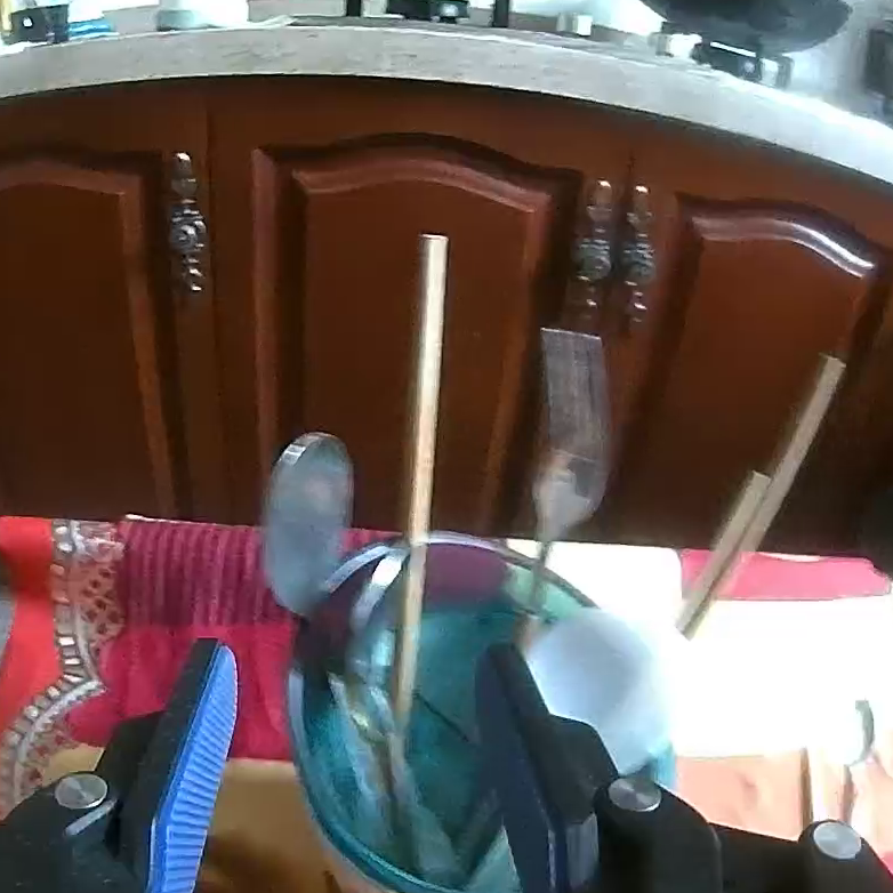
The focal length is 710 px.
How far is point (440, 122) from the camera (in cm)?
56.7
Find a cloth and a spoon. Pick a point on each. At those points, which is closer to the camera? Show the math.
Cloth: at (875, 775), depth ≈ 29.1 cm
Spoon: at (312, 525), depth ≈ 17.8 cm
Compare the depths: 17.8 < 29.1
Answer: spoon
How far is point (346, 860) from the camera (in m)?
0.17
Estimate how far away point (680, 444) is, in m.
0.76
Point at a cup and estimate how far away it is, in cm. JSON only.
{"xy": [420, 775], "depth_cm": 22.1}
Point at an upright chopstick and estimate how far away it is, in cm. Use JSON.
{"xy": [426, 457], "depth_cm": 21.6}
